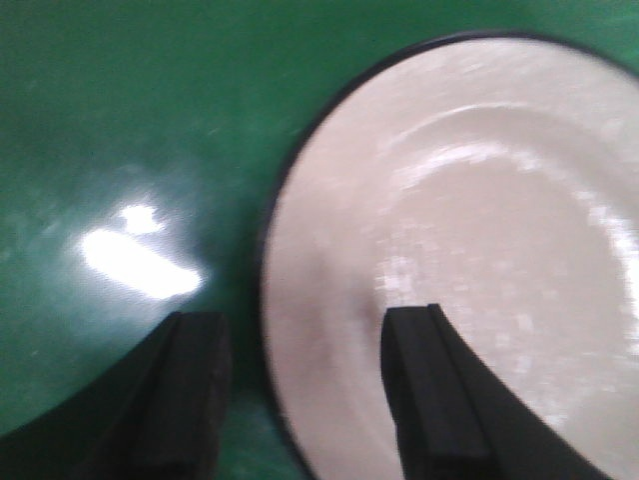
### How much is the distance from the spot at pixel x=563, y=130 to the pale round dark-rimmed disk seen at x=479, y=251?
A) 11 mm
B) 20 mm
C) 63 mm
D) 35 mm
C) 63 mm

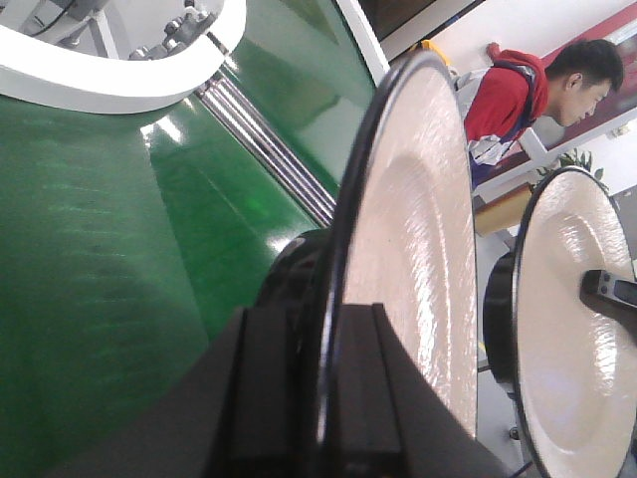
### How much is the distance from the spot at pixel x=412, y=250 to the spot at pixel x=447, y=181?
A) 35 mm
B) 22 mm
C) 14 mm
A) 35 mm

